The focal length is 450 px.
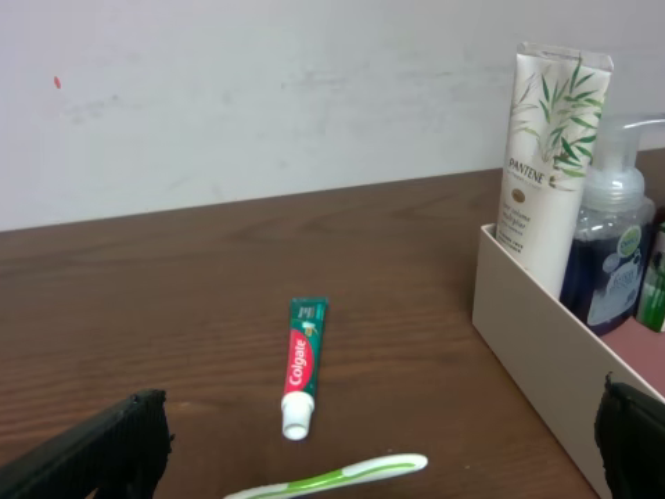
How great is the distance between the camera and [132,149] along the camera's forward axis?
566 mm

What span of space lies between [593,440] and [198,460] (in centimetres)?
23.0

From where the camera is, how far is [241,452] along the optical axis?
0.935ft

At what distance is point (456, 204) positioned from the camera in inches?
21.93

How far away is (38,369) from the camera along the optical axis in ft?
1.214

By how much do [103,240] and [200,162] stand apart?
146mm

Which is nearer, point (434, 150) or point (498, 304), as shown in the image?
point (498, 304)

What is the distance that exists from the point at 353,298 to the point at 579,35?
47.1 cm

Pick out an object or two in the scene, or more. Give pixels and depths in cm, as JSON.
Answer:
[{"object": "container wall", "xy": [536, 348], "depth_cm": 26.7}, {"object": "toothpaste", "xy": [302, 366], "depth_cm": 31.4}]

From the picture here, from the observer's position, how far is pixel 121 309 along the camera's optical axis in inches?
16.82

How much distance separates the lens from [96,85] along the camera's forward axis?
52.5 centimetres

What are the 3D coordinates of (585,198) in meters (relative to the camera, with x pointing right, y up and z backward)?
(0.174, 0.035, -0.294)

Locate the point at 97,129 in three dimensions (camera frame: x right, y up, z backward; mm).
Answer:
(-272, 140, -550)

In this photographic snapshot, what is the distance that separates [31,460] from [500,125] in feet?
2.111

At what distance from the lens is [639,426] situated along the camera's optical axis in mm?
75

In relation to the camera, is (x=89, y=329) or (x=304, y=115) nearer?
(x=89, y=329)

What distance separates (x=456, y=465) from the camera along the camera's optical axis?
260mm

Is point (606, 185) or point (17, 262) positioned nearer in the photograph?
point (606, 185)
